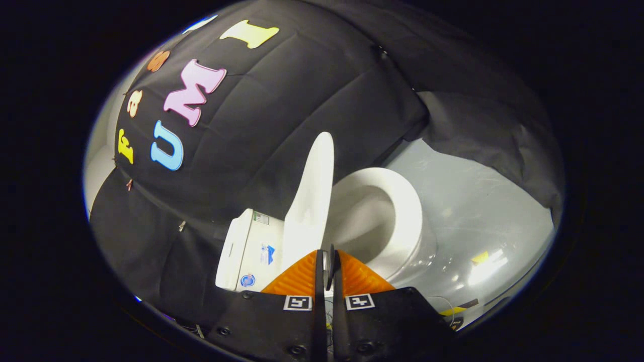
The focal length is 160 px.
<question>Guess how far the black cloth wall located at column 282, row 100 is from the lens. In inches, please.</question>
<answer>Roughly 25 inches.</answer>
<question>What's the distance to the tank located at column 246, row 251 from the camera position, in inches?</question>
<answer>Roughly 17 inches from the viewpoint.</answer>
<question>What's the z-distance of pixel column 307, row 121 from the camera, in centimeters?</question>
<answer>I'd estimate 73 centimeters.</answer>
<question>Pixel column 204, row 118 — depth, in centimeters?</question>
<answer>60 centimeters or so.</answer>
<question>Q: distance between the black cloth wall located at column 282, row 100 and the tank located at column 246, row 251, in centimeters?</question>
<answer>Looks like 73 centimeters.</answer>
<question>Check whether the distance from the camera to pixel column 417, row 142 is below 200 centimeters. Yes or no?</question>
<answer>yes</answer>
